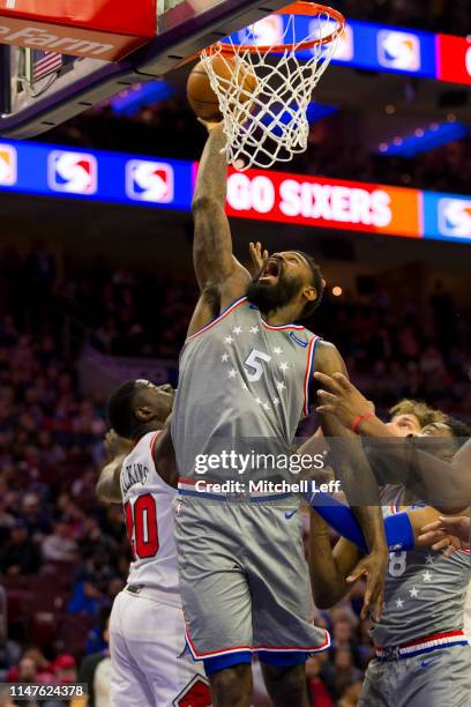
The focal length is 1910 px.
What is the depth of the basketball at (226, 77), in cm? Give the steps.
Edges: (191, 109), (249, 68)
Real size ≈ 26.5 cm
Size in the image = √((249 - 191)² + (109 - 68)²) = 71 px
Distance from the camera = focal length · real size / size in the image = 1910 · 26.5 / 71 = 712.9 cm
